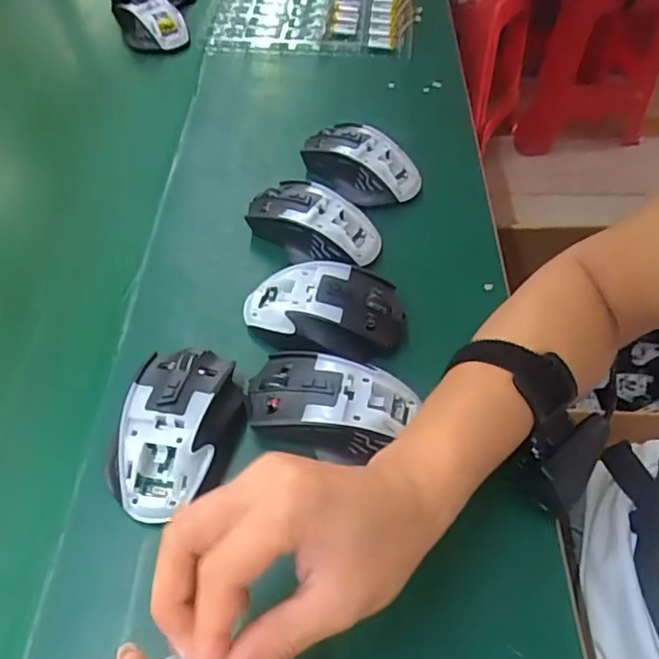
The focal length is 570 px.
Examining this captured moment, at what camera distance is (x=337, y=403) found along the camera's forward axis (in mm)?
357

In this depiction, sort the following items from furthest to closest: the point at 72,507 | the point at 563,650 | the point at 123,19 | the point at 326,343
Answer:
the point at 123,19, the point at 326,343, the point at 72,507, the point at 563,650

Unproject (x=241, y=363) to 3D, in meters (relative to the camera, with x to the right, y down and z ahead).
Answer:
(-0.068, 0.026, 0.441)

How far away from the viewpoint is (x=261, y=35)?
2.323ft

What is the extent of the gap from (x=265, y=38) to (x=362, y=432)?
21.69 inches

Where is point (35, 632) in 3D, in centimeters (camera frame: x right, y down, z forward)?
(-16.1, 16.6, 31.1)

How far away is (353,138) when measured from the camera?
516 millimetres

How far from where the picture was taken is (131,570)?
333 mm

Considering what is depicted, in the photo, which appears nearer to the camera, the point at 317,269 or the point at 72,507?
the point at 72,507

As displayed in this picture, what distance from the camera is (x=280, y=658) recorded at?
224mm

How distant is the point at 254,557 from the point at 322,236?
28.0 cm

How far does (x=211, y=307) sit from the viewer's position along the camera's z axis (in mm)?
470

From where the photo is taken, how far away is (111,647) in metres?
0.311

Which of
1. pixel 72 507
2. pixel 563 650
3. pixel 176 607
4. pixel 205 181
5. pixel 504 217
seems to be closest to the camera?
pixel 176 607

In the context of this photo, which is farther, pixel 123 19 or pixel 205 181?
pixel 123 19

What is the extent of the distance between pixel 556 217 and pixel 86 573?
1.672 meters

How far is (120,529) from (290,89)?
500 mm

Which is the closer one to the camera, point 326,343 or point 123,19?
point 326,343

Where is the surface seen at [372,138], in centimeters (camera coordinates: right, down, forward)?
(3.8, -17.2, 51.9)

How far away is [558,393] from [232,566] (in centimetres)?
21.0

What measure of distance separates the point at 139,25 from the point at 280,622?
0.712m

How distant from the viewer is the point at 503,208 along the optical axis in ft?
5.530

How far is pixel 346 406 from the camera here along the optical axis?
357mm
